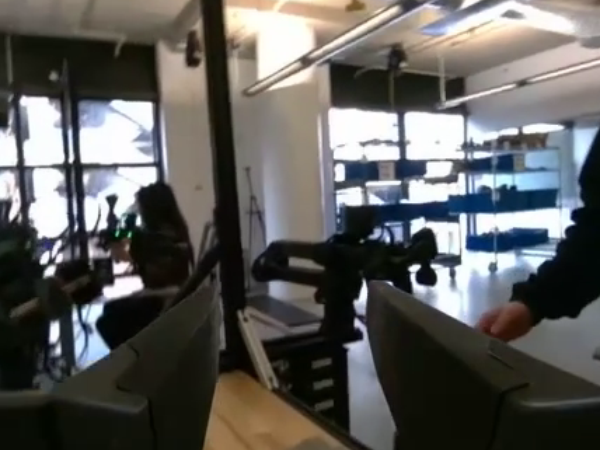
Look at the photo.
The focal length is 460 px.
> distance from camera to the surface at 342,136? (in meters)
About 4.922m.
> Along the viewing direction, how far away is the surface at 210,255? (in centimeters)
About 84.9cm.
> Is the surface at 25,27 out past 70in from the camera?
Yes.
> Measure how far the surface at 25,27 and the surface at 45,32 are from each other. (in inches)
About 8.0in.
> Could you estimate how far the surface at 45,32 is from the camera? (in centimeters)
About 411.9cm.
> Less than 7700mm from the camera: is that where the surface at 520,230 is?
Yes.
